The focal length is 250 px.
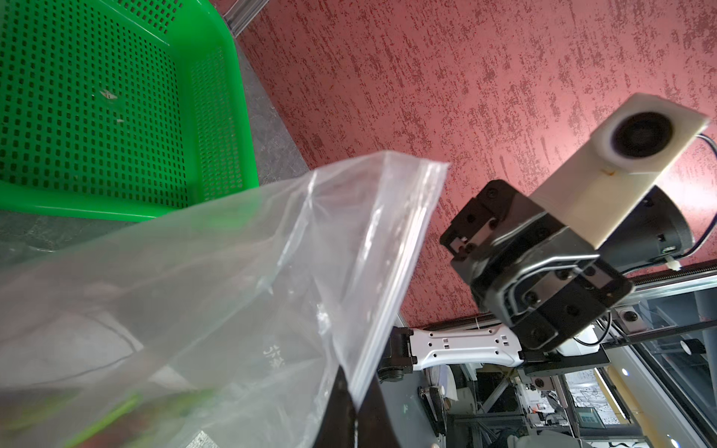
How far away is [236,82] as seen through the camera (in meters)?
0.400

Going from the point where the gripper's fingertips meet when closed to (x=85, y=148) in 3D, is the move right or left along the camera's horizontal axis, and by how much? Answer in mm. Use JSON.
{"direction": "left", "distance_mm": 310}

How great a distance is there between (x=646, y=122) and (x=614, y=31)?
1.892ft

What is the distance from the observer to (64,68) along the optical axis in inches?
11.51

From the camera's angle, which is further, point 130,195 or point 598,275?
point 130,195

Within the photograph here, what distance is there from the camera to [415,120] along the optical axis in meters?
0.630

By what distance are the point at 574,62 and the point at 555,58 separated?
0.036 meters

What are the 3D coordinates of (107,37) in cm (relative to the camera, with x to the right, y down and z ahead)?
(-34.3, -23.8, 34.6)

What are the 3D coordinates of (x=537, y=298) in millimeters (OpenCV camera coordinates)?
(100, 39, 139)

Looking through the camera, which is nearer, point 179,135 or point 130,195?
point 130,195

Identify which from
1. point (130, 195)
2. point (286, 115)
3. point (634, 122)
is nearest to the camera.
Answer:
point (634, 122)

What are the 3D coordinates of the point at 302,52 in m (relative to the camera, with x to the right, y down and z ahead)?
(-0.137, -0.406, 0.642)

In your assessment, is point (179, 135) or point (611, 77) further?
point (611, 77)

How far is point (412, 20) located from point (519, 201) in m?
0.576

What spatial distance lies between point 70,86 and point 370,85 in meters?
0.527

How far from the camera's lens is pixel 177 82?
414mm

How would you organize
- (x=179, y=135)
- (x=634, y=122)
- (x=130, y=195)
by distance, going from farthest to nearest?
(x=179, y=135) → (x=130, y=195) → (x=634, y=122)

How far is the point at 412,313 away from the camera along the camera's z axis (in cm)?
86.3

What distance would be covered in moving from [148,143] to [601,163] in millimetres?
474

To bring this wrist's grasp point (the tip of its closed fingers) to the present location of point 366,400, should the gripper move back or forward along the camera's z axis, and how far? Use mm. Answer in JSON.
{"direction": "back", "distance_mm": 25}

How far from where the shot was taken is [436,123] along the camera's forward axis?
2.034 ft

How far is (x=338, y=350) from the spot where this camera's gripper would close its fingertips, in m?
0.009

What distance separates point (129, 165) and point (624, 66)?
86.0 cm

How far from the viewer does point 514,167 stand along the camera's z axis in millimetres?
610

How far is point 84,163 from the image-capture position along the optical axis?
0.279m

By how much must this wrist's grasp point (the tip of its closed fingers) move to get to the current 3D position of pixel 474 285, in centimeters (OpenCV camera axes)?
(7.0, -1.5, 5.4)

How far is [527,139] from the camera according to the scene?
58.2 centimetres
